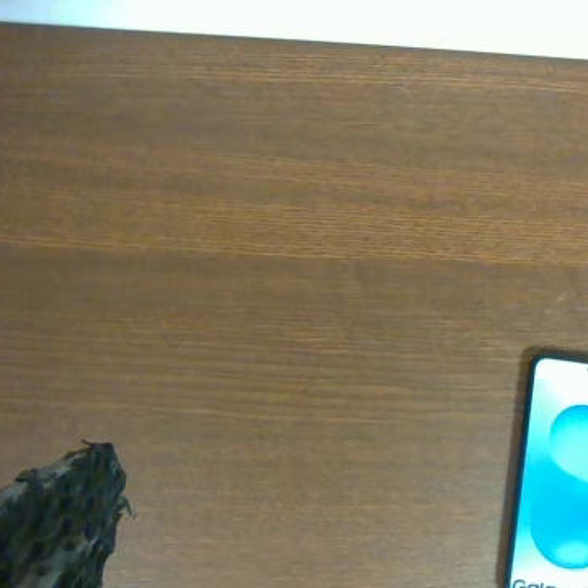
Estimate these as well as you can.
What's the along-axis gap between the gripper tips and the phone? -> 8.3 inches.
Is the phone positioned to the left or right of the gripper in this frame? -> Right.
